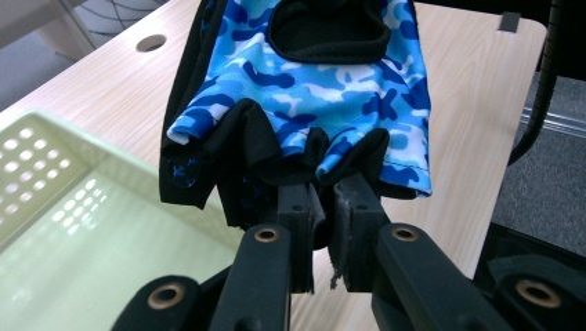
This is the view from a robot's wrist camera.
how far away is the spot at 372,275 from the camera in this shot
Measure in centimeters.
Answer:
7.6cm
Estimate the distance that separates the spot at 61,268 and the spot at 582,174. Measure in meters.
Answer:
1.304m
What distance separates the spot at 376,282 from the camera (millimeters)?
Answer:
73mm
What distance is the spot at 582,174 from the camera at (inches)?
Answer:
36.9in
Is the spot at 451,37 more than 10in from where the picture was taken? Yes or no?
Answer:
yes
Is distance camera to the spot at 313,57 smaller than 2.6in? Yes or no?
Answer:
no
